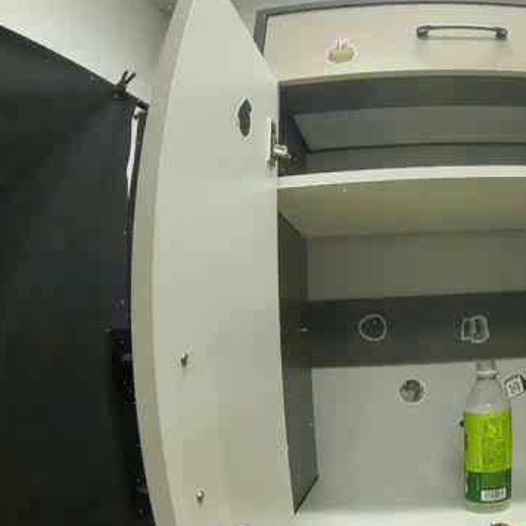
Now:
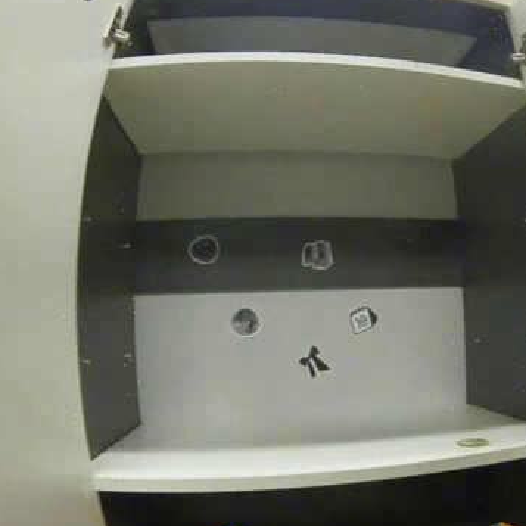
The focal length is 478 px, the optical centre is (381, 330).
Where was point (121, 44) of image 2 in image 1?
[283, 159]
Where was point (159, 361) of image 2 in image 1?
[336, 429]
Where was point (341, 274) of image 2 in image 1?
[496, 346]
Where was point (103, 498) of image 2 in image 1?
out of view
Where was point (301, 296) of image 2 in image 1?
[460, 367]
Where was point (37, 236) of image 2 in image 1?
[251, 377]
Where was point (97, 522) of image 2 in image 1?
out of view
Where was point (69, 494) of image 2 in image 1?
out of view
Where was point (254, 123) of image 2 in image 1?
[411, 215]
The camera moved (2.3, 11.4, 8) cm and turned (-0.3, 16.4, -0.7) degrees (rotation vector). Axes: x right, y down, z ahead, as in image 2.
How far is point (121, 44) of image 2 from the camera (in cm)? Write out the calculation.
Match in image 1: (283, 159)
Lens distortion: too large to triangulate
Estimated depth ≈ 33.9 cm
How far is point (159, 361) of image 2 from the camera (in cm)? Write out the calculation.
Match in image 1: (336, 429)
Lens distortion: too large to triangulate
Estimated depth ≈ 60.7 cm
